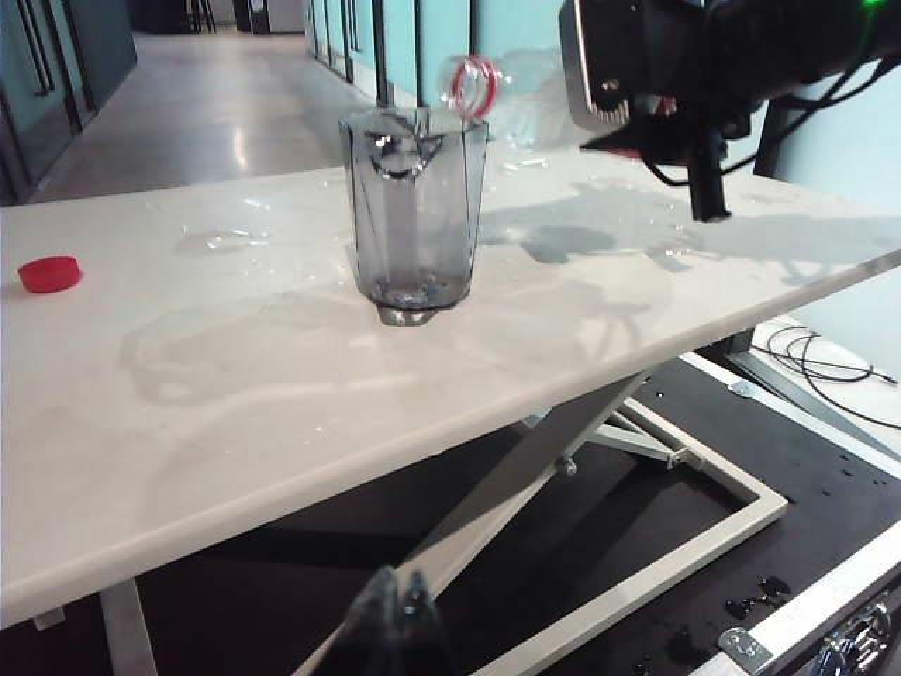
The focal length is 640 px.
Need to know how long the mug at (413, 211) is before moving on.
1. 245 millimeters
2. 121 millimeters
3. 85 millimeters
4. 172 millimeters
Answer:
2. 121 millimeters
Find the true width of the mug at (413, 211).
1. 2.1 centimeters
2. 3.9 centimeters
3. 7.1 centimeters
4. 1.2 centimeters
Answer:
3. 7.1 centimeters
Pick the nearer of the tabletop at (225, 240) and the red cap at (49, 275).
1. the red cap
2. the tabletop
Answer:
1. the red cap
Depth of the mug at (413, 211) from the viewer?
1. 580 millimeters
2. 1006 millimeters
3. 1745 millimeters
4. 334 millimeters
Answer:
4. 334 millimeters
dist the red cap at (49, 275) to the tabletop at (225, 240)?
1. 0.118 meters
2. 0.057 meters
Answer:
1. 0.118 meters
